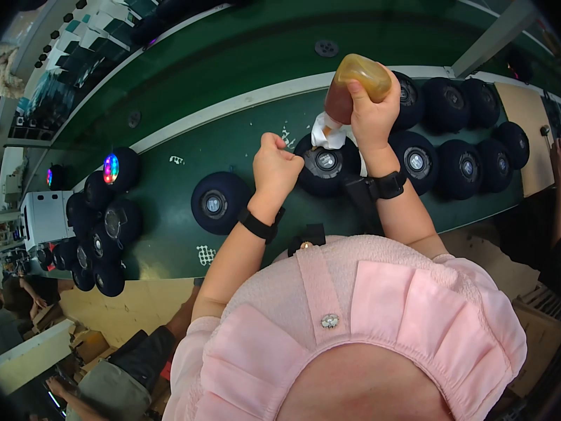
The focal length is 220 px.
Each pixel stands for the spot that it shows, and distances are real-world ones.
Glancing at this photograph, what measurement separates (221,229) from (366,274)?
1.045 ft

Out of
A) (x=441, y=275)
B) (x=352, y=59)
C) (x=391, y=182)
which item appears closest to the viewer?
(x=441, y=275)

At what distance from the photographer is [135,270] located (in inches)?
23.52

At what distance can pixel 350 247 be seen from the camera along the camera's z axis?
22.3 cm

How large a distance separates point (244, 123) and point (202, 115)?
0.397 ft

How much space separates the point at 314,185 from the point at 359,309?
0.877 ft

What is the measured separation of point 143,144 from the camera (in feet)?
1.75

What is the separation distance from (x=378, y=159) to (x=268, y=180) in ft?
0.53

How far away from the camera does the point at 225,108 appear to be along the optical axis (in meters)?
0.48

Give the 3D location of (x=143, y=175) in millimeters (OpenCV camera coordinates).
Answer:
(-412, -105, 549)

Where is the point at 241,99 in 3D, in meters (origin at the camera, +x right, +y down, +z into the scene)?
(-0.097, -0.274, 0.477)

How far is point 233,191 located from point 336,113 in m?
0.25

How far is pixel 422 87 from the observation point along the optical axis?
0.36 m

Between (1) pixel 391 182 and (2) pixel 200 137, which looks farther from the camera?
(2) pixel 200 137

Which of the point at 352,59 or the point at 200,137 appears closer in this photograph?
the point at 352,59

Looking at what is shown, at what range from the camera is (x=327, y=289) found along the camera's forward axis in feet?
0.63

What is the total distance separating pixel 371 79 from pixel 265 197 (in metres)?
0.22

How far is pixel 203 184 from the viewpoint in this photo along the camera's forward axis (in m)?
0.42

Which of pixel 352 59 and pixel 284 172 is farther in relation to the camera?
pixel 284 172

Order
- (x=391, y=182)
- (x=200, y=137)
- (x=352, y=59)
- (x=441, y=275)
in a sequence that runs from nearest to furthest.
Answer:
(x=441, y=275) < (x=352, y=59) < (x=391, y=182) < (x=200, y=137)

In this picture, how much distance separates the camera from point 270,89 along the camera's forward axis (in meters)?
0.46

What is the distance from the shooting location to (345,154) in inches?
14.54

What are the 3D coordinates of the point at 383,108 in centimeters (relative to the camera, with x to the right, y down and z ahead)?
(13.2, -13.1, 23.1)
